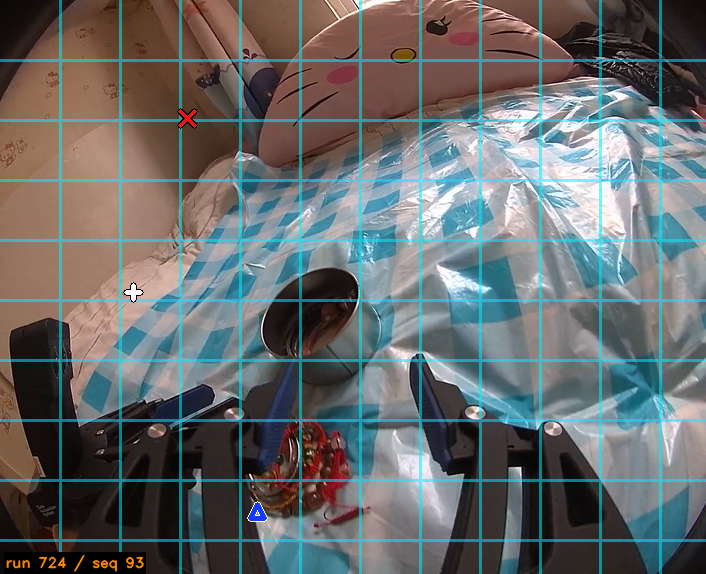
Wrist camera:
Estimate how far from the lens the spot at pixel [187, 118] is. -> 0.865 meters
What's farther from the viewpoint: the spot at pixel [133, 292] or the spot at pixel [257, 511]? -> The spot at pixel [133, 292]
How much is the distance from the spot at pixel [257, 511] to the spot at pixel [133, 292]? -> 0.508 meters
